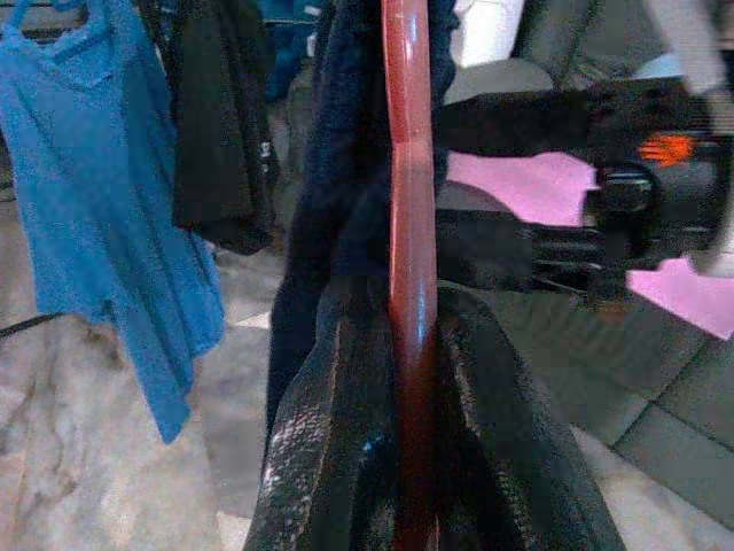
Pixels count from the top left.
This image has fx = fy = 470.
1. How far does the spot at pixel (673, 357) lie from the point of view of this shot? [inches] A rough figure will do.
Approx. 28 inches.
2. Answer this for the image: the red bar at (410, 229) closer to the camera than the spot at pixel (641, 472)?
Yes.
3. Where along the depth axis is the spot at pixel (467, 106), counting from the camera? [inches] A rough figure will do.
Approx. 7 inches.
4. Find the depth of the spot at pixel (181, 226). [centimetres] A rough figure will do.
Approx. 62 centimetres.
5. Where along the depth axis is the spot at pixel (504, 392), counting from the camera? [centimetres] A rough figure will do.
Approx. 6 centimetres.
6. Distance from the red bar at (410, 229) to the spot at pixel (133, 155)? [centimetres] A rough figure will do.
Approx. 67 centimetres.
